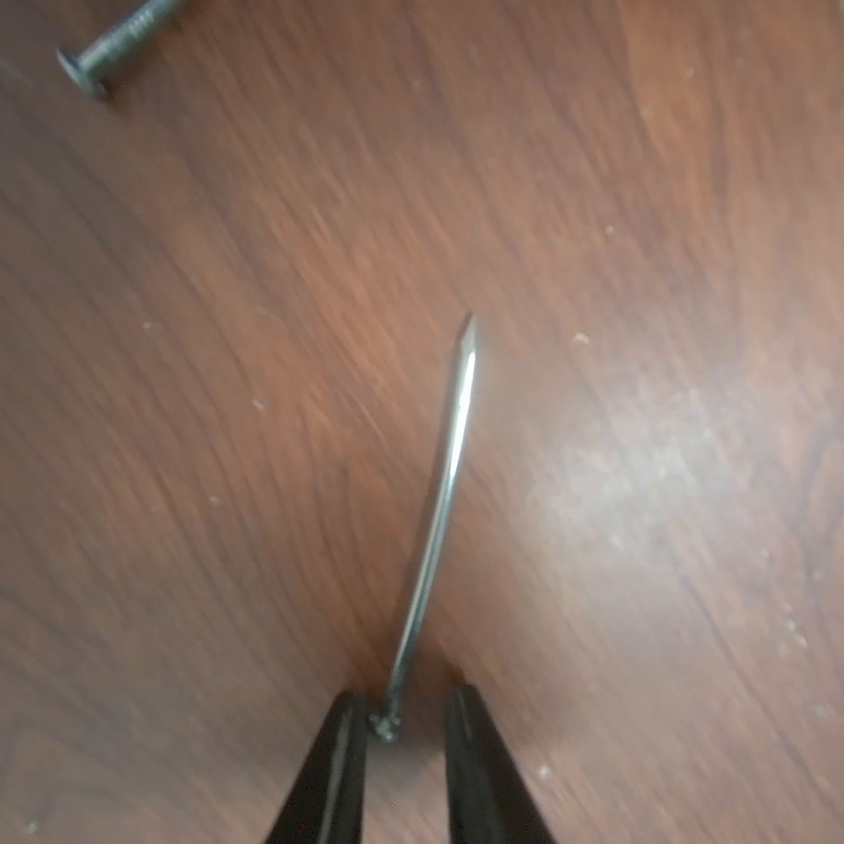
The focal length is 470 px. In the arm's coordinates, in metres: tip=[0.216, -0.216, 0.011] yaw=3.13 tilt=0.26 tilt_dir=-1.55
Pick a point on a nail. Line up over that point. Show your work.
Nail: at (122, 39)
Spot straight below the gripper: (411, 692)
Offset right in the image: about -0.043 m
Offset up in the image: about 0.108 m
Image right, in the arm's axes = (cos(yaw), sin(yaw)) = (cos(3.13), sin(3.13)) = (-1.000, 0.012)
Image up, in the arm's axes = (-sin(yaw), cos(yaw)) = (-0.012, -1.000)
Move = offset right * image right + offset up * image up = -0.043 * (-1.000, 0.012) + 0.108 * (-0.012, -1.000) = (0.042, -0.109) m
Target = tip + move = (0.216, -0.216) + (0.042, -0.109) = (0.258, -0.325) m
Length of the move = sqrt(0.042^2 + (-0.109)^2) = 0.117 m
Lined up before moving (within 0.02 m)? 0.117 >= 0.02, so no
